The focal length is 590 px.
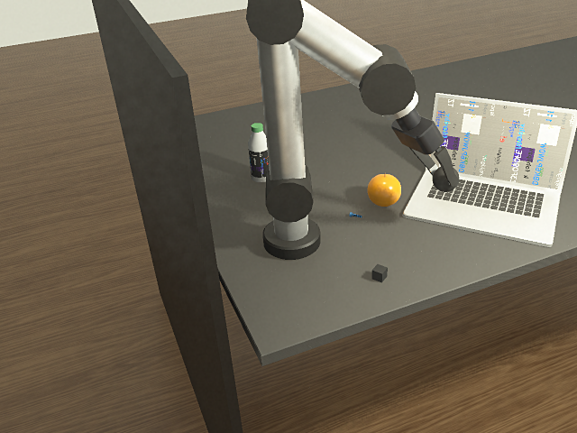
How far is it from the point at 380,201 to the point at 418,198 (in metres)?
0.107

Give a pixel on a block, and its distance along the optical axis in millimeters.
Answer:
(380, 272), 1209 millimeters

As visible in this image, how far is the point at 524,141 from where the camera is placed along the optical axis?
4.704 ft

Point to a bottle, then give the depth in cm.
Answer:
[258, 153], 153.3 cm

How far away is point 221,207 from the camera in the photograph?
1491 millimetres

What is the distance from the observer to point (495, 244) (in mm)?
1304

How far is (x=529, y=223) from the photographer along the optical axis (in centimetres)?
134.4

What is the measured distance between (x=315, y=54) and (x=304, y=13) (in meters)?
0.074

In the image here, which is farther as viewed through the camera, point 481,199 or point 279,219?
point 481,199

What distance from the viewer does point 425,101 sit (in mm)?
1967

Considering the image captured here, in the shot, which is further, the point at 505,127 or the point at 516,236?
the point at 505,127

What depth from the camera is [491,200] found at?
1.430 metres

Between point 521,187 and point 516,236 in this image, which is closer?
point 516,236

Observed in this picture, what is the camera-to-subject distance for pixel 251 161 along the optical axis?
5.102 ft

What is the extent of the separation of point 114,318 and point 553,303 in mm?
1615

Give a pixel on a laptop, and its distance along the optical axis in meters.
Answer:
[499,168], 1.482 meters

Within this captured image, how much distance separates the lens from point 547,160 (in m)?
1.426

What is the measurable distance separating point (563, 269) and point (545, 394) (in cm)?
65.5

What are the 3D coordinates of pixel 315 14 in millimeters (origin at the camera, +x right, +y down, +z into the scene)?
(47, -356, 1037)

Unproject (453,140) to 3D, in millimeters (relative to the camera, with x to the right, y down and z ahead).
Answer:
(426, -196, 1507)
